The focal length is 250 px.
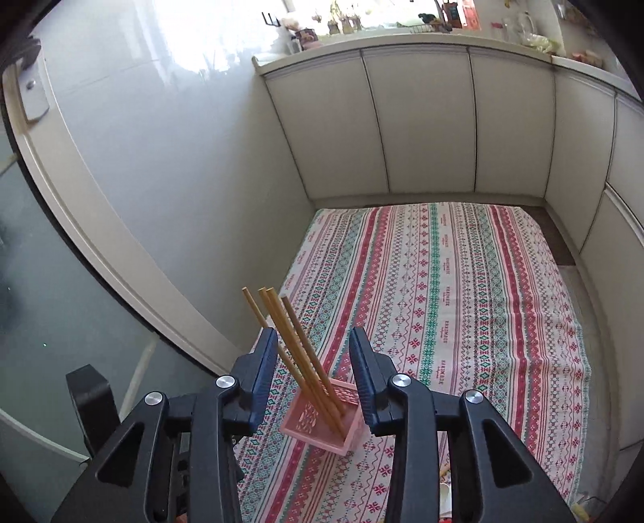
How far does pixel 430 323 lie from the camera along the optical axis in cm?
36.8

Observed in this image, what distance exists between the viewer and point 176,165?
1.592 ft

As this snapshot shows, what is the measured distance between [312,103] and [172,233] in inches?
29.02

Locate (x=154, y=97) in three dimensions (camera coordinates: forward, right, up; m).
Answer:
(0.375, -0.373, 0.406)

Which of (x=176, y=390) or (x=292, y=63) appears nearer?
(x=176, y=390)

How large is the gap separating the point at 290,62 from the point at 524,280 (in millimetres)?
1012

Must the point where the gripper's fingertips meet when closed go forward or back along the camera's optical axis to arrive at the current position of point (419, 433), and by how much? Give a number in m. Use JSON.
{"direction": "back", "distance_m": 0.076}

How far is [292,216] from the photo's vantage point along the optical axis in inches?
41.14

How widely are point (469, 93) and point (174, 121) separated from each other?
97.1 centimetres

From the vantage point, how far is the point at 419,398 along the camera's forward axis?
6.7 cm

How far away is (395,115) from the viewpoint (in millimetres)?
770

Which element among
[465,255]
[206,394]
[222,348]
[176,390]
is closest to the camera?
[206,394]

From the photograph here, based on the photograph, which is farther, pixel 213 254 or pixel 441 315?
pixel 213 254

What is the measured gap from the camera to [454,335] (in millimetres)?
339

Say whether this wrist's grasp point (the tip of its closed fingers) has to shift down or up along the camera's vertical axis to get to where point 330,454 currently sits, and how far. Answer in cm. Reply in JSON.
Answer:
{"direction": "down", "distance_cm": 21.4}

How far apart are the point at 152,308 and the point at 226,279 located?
35.4 centimetres

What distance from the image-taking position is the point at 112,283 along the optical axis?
0.259 metres

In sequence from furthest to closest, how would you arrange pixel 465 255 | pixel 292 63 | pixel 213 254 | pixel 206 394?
pixel 292 63 > pixel 213 254 > pixel 465 255 > pixel 206 394

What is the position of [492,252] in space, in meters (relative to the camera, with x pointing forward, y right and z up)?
(0.410, 0.366, 0.039)

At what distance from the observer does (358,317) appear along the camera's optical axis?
0.417 meters

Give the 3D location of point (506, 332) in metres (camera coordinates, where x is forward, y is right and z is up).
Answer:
(0.304, 0.313, -0.099)

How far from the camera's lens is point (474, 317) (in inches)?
13.49

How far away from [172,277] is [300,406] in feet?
1.369

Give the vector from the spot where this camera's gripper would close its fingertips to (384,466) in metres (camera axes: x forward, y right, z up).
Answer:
(0.110, 0.091, -0.218)

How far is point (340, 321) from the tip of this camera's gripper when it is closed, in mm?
299

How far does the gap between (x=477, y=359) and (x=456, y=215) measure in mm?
349

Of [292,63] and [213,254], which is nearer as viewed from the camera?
[213,254]
